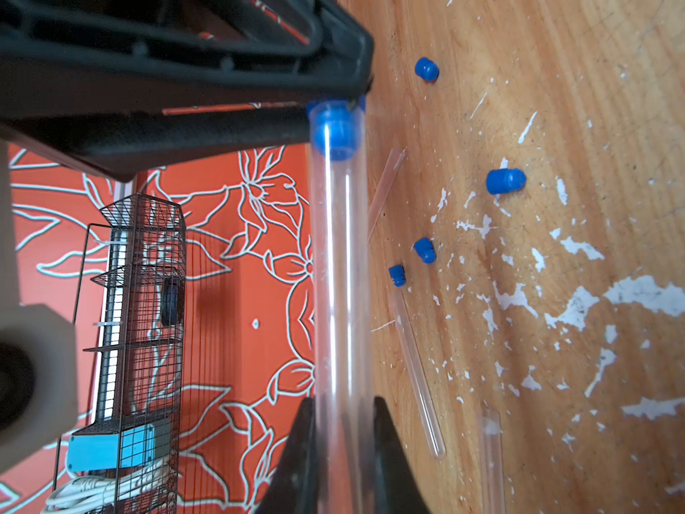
In this photo, does the spare tube at 418,378 lie less than 40 centimetres from the point the shot was taken from?
Yes.

Assess if the surface at 505,357 is at a larger distance from the camera than the surface at 430,316.
No.

Along the viewing direction, how far away is the surface at 598,253 (centimetres)? A rough figure will do. Don't use digits.
Fourteen centimetres.

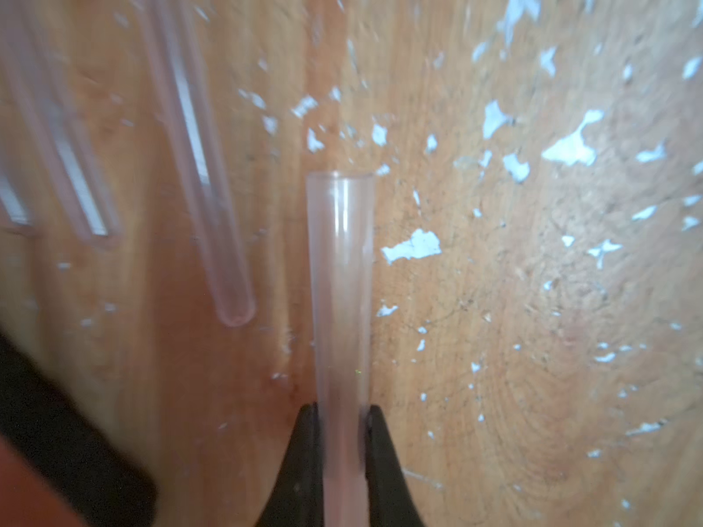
In this photo, does the surface at 13,481 lie less than 8.5 centimetres from the point the shot was taken from?
No.

Assess if the surface at 531,53 is at a larger distance from the camera than the surface at 526,440.
No.

Along the viewing direction, how far away is the surface at 410,201 (centimetres)? A rough figure will do. Don't use digits.
Ten centimetres.

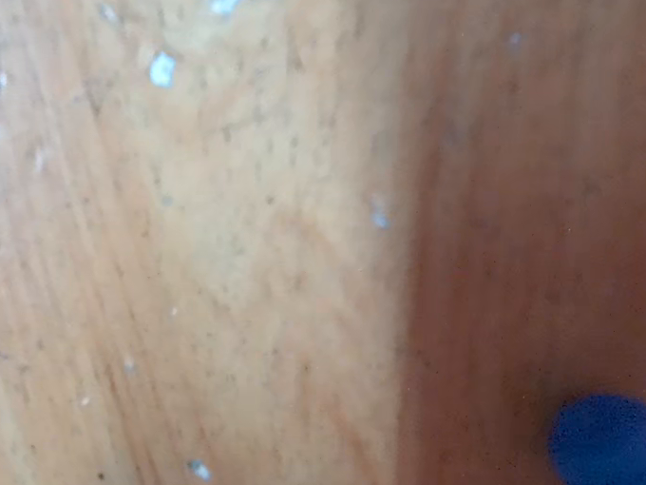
In this photo, does the surface at 222,63 lie less than 10 centimetres from the point the shot was taken from?
Yes.

Along the viewing direction, how far away is the surface at 616,142 (centimetres)? A rough figure will do. Don't use digits.
Nine centimetres.

